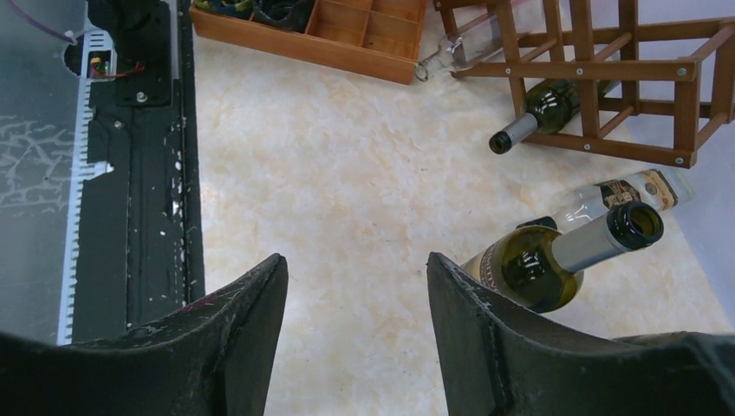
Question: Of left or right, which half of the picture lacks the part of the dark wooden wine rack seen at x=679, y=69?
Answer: left

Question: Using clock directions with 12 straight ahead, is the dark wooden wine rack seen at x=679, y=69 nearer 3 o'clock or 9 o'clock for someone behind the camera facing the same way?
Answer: 3 o'clock

